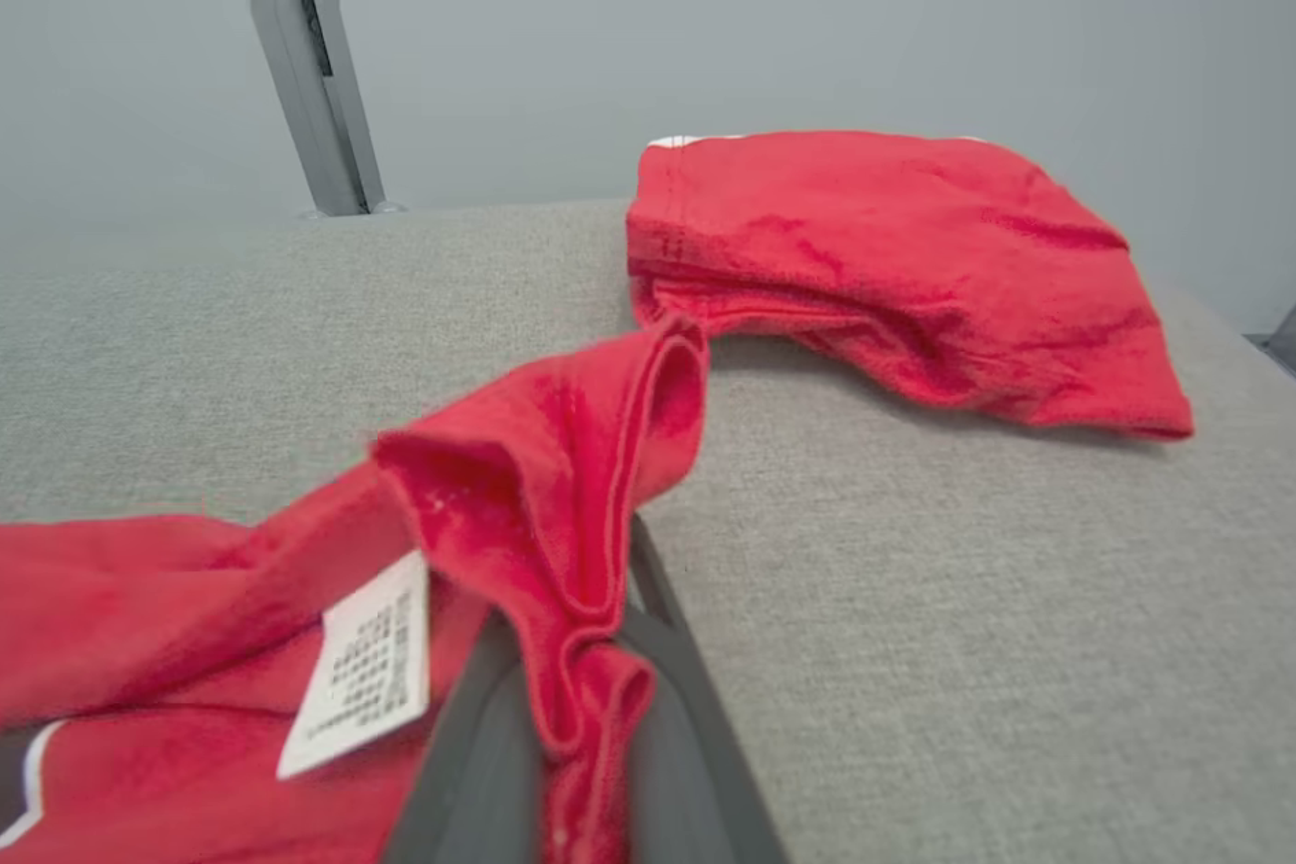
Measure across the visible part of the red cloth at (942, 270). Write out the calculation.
Physical span ≈ 16.1 cm
Edges: (631, 209), (1153, 312)
Span in pixels = √((1153 - 631)² + (312 - 209)²) = 532 px
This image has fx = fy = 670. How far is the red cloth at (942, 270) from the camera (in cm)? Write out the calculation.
Depth = focal length · physical span / span in pixels = 670 · 16.1 / 532 = 20.3 cm
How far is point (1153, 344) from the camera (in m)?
0.20
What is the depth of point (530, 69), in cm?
54.3
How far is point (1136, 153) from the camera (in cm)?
59.6
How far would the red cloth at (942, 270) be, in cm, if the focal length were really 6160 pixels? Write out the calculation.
Depth = focal length · physical span / span in pixels = 6160 · 16.1 / 532 = 186.4 cm
